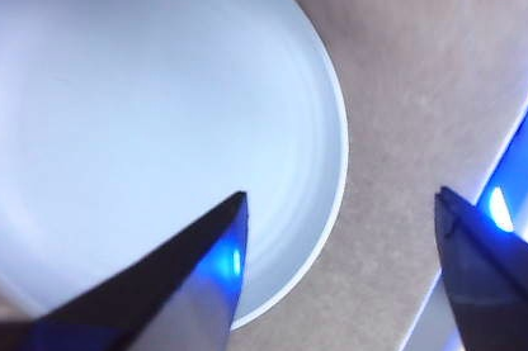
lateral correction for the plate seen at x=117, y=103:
Left.
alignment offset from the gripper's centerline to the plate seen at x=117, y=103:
Left by 4.5 inches / down by 1.4 inches.
